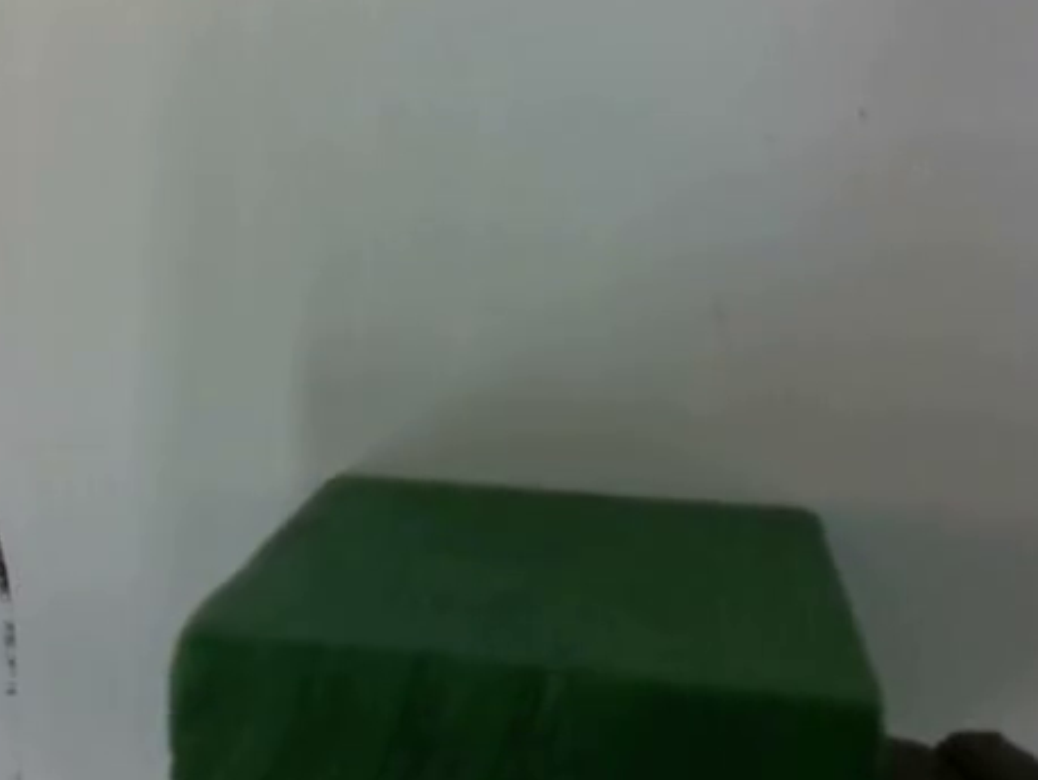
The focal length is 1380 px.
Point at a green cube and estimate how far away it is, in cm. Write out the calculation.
Position in the image: (497, 728)
Endpoints: (173, 723), (878, 723)
Apparent size = 878 - 173 = 705 px
Actual size ≈ 5.1 cm
Distance from the camera = focal length · actual size / apparent size = 1380 · 5.1 / 705 = 10.0 cm
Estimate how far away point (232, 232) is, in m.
0.145
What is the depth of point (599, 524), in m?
0.132
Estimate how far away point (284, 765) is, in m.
0.103
